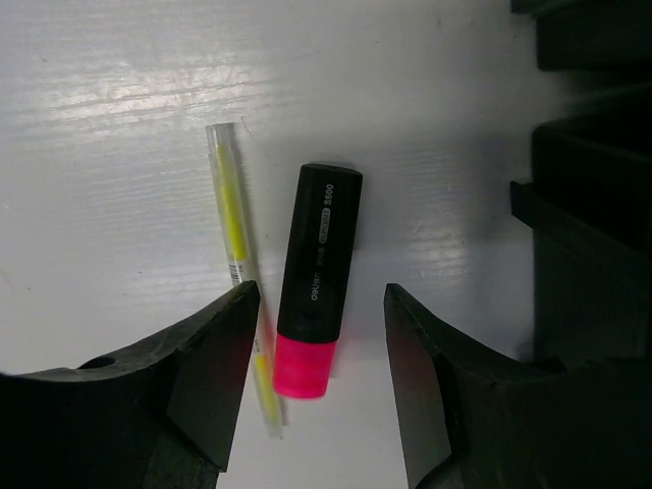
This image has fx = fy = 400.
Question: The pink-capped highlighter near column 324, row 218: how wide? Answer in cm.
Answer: 2.6 cm.

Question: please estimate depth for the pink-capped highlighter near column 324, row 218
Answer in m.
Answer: 0.152 m.

